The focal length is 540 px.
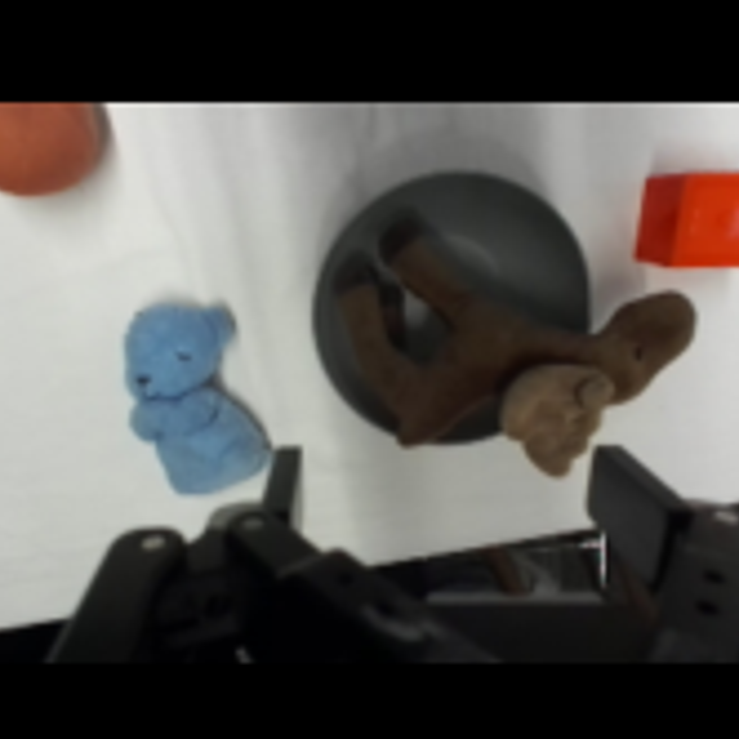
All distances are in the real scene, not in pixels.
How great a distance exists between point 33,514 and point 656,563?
51.2 cm

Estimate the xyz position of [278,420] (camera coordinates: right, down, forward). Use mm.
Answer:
(-75, 42, 436)

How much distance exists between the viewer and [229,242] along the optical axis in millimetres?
398

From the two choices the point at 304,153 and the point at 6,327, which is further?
the point at 6,327

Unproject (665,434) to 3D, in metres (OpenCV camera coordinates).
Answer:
(0.234, 0.052, 0.432)

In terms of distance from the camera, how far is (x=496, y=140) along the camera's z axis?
375 millimetres

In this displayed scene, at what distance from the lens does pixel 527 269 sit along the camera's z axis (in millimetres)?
379

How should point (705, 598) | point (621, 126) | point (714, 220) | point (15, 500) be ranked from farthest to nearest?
1. point (15, 500)
2. point (621, 126)
3. point (714, 220)
4. point (705, 598)

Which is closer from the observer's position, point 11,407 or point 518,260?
point 518,260

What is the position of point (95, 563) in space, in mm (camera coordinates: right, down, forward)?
(-252, 179, 482)

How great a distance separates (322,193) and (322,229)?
0.080 feet

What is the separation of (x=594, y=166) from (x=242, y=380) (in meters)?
0.298

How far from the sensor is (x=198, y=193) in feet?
1.275

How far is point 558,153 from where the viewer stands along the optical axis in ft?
1.235

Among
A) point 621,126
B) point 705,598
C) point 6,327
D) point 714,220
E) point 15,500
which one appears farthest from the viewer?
point 15,500

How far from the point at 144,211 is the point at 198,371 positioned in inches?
4.88

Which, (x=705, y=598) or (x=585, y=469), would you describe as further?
(x=585, y=469)

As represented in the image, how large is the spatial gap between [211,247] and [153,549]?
33.5 centimetres

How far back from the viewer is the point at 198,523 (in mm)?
467

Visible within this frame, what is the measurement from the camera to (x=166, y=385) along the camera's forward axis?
37.8 cm

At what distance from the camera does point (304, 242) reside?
15.62 inches

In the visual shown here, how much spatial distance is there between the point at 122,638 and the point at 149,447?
1.316 ft

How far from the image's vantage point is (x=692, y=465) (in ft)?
1.439
